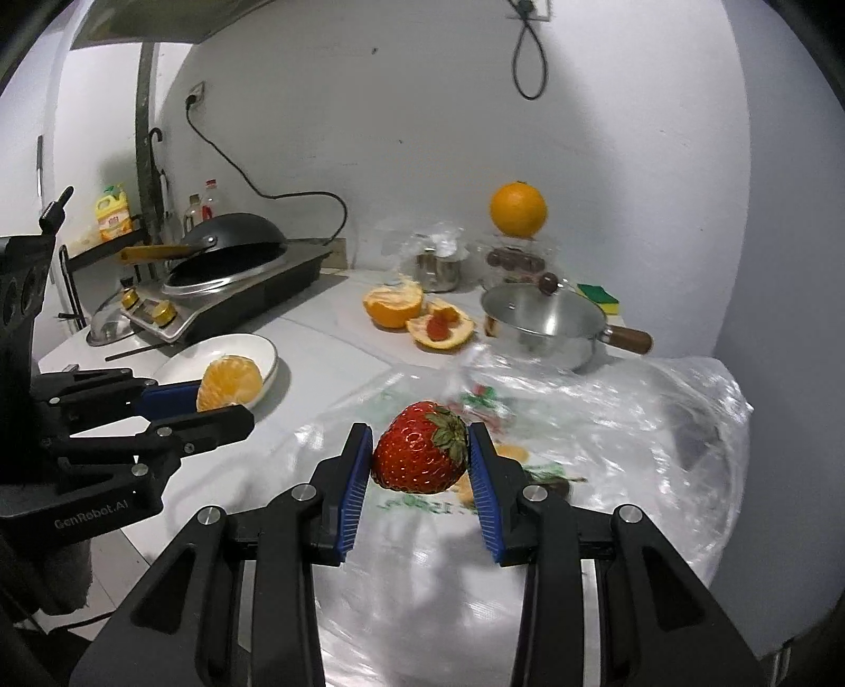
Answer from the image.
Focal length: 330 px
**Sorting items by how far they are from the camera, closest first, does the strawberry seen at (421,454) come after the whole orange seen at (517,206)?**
No.

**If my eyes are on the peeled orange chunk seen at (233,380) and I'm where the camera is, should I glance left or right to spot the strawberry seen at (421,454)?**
Right.

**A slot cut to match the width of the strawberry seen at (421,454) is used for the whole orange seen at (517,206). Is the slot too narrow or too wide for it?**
Too narrow.

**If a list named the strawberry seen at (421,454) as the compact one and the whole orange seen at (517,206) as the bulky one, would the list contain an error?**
No.

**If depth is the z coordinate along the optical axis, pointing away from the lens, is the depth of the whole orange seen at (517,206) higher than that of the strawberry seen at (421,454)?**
Yes.

